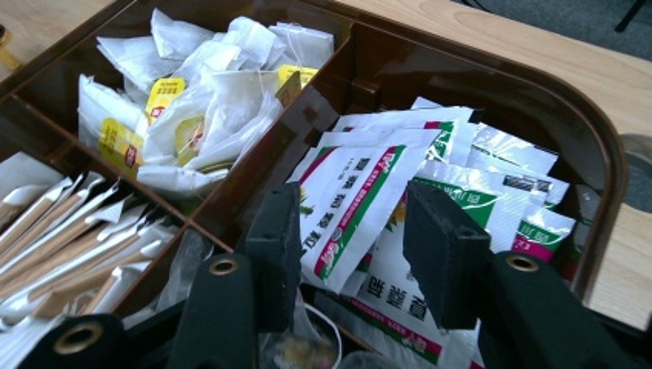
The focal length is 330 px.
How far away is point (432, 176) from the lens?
0.448ft

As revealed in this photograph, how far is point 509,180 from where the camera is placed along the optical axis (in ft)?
0.40

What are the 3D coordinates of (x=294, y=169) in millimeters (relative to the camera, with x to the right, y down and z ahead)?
(-16, -8, 178)

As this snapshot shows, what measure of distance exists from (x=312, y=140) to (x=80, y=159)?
0.14m

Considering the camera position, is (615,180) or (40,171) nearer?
(615,180)

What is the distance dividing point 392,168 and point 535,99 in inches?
2.72

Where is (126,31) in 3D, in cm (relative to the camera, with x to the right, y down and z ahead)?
(-11.4, -8.9, 19.1)

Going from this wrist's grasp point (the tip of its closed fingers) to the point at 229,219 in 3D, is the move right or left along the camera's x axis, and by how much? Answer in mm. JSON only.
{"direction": "left", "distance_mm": 51}

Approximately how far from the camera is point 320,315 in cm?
10.8

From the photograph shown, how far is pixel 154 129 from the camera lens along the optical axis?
0.15m

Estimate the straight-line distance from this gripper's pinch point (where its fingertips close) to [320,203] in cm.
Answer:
2.8

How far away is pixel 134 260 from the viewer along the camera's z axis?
12.3cm

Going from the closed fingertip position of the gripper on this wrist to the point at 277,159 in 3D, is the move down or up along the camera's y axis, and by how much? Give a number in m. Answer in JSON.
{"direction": "up", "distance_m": 0.021}

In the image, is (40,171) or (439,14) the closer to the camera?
(40,171)

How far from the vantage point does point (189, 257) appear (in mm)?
125

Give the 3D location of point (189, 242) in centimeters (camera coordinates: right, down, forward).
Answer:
(-5.2, 2.2, 12.8)

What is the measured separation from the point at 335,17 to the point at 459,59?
0.07m

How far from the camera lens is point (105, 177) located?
0.19 metres

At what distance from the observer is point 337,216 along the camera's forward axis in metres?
0.13

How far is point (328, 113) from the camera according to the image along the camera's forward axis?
0.609ft

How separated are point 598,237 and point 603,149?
3.6 cm

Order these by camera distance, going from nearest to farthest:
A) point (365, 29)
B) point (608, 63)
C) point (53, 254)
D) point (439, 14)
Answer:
1. point (53, 254)
2. point (365, 29)
3. point (608, 63)
4. point (439, 14)

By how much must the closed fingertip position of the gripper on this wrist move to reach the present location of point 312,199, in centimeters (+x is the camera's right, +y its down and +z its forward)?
(-1.4, -0.2, 3.0)

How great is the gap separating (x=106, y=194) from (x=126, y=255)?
47mm

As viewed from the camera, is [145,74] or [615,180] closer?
[615,180]

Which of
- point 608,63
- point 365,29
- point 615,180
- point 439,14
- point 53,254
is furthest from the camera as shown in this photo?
point 439,14

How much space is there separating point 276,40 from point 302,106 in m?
0.05
